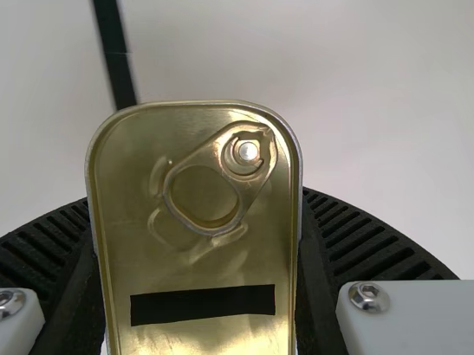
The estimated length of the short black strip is 38 millimetres.
